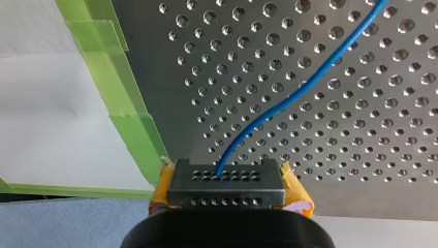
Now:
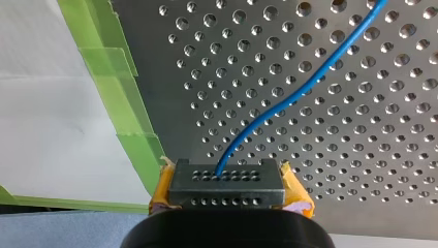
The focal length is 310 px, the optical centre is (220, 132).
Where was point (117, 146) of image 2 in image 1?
[110, 128]
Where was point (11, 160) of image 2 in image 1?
[4, 146]
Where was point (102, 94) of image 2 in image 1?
[93, 72]
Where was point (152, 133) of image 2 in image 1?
[146, 114]
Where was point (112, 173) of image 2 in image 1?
[106, 157]
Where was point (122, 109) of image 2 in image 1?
[114, 88]
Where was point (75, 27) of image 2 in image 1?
out of view
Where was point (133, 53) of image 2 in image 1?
[123, 25]
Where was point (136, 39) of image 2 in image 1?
[126, 10]
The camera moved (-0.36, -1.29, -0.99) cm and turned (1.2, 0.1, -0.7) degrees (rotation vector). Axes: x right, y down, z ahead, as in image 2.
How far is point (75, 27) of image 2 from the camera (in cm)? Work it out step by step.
In image 1: out of view, so can't triangulate
Estimated depth ≈ 23.4 cm
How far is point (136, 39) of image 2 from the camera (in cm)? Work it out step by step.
In image 1: (126, 10)
Lens distortion: small
Corrected for the turn = (126, 10) rotated by (-1.2, -0.1, 0.7) degrees = (128, 16)
Parallax in y = 16 − 39 = -23 px
Pixels from centre = 16 − 132 = -116 px
Depth = (focal length × move down − pixels from centre × move ahead) / parallax = (310 × (-1.29) − (-116) × (-0.99)) / (-23) = (-399.9 − 114.84) / (-23) = -514.74 / (-23) = 22.4 cm
